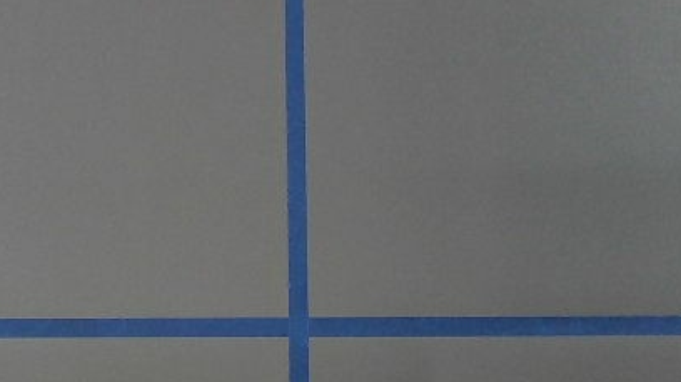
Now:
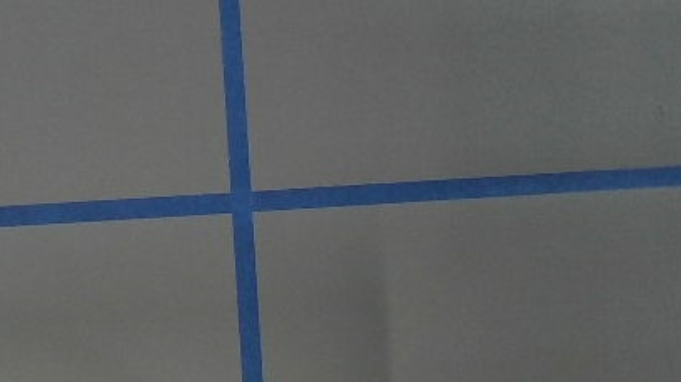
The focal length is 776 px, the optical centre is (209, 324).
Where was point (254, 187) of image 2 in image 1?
[311, 313]
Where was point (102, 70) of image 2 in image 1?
[176, 199]
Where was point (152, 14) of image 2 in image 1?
[225, 150]
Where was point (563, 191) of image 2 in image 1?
[614, 334]
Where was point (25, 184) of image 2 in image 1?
[98, 299]
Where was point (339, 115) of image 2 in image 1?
[396, 251]
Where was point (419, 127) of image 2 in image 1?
[473, 266]
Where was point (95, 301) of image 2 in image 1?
out of view
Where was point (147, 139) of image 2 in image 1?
[213, 263]
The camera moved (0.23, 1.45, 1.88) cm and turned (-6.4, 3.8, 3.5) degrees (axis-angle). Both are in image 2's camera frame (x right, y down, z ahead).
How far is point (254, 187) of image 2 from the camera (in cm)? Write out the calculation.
Match in image 1: (311, 313)
Lens distortion: small
With the camera's turn undone = (311, 313) rotated by (6.4, -3.8, -3.5) degrees = (256, 222)
Shift in y = 222 - 187 = 35 px
Pixels from centre = 222 - 324 = -102 px
Depth = (focal length × move down - pixels from centre × move ahead) / shift = (776 × 1.45 - (-102) × 1.88) / 35 = (1125.2 - (-191.76)) / 35 = 1316.96 / 35 = 37.6 cm
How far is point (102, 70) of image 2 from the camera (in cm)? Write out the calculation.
Match in image 1: (176, 199)
Lens distortion: small
With the camera's turn undone = (176, 199) rotated by (6.4, -3.8, -3.5) degrees = (112, 111)
Shift in y = 111 - 70 = 41 px
Pixels from centre = 111 - 324 = -213 px
Depth = (focal length × move down - pixels from centre × move ahead) / shift = (776 × 1.45 - (-213) × 1.88) / 41 = (1125.2 - (-400.44)) / 41 = 1525.64 / 41 = 37.2 cm
